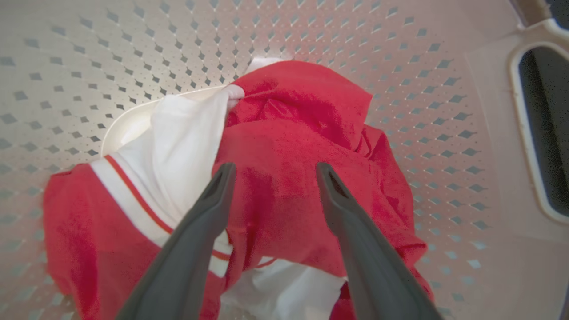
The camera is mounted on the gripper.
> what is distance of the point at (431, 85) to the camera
13.5 cm.
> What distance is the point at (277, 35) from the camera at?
14.3 cm.
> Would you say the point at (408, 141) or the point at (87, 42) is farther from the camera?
The point at (408, 141).
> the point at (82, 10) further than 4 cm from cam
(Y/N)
Y.
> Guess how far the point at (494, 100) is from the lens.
11.0 cm.
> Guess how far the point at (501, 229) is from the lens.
11.6 cm.
